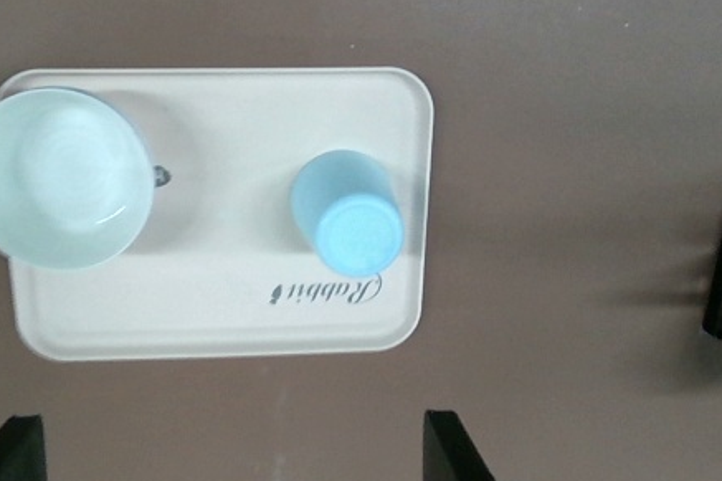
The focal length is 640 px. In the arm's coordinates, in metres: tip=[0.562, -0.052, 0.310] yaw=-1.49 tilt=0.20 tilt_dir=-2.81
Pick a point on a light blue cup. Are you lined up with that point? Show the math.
Light blue cup: pixel (344, 207)
Where the gripper would land: (240, 149)
Error right in the picture ≈ 0.062 m
Error up in the picture ≈ -0.019 m
Picture right, in the arm's axes = (cos(yaw), sin(yaw)) = (cos(-1.49), sin(-1.49)) = (0.081, -0.997)
Picture up, in the arm's axes = (-sin(yaw), cos(yaw)) = (0.997, 0.081)
Move = error right * picture right + error up * picture up = 0.062 * (0.081, -0.997) + (-0.019) * (0.997, 0.081) = (-0.014, -0.063) m
Goal = tip + move = (0.562, -0.052) + (-0.014, -0.063) = (0.548, -0.115) m
Length of the move = sqrt((-0.014)^2 + (-0.063)^2) = 0.065 m
Lined up (within 0.02 m)? 0.065 >= 0.02, so no
